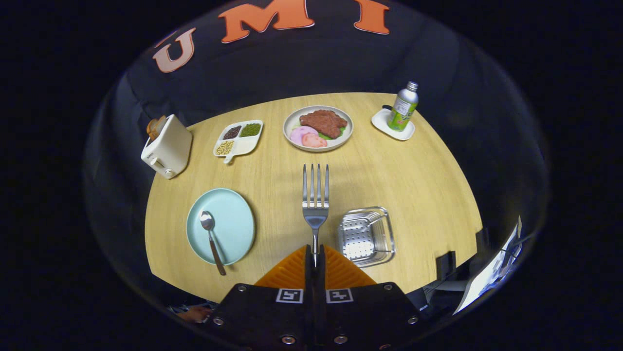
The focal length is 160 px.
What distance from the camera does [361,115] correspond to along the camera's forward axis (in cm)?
49.4

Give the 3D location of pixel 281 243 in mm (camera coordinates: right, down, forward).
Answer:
(-75, 152, 316)

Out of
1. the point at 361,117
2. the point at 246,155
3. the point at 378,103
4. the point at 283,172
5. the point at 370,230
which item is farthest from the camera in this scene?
the point at 378,103

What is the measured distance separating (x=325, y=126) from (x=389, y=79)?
460mm

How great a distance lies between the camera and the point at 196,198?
381mm

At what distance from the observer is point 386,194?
34.9cm

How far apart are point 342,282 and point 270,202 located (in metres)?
0.31

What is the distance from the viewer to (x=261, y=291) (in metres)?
0.06

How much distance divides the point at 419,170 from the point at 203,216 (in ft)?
1.95

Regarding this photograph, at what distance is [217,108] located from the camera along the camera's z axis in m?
0.63

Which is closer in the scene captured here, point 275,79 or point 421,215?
point 421,215

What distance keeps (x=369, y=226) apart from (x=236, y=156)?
1.409 ft

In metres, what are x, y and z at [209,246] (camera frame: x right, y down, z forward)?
(-0.259, 0.182, 0.295)

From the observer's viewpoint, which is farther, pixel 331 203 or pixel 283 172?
pixel 283 172

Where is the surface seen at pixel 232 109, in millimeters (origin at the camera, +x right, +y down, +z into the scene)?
(-421, -419, 651)

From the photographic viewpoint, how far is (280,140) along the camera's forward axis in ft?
1.50

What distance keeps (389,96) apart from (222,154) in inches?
28.64

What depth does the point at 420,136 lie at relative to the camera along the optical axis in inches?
17.43

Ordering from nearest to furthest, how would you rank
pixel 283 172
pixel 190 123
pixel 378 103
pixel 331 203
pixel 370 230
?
pixel 370 230
pixel 331 203
pixel 283 172
pixel 378 103
pixel 190 123

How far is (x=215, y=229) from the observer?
324mm

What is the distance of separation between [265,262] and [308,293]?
28.5 centimetres

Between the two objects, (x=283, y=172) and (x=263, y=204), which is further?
(x=283, y=172)

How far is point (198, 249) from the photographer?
27.7 cm
